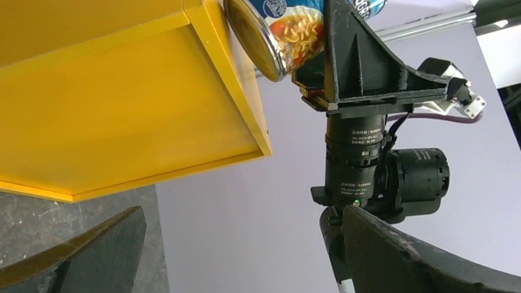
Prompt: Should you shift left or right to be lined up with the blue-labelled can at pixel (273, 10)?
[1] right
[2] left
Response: 1

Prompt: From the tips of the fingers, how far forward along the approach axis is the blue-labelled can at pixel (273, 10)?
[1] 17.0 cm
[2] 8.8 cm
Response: 1

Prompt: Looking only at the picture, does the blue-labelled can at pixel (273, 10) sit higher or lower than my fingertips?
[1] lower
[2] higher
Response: 2

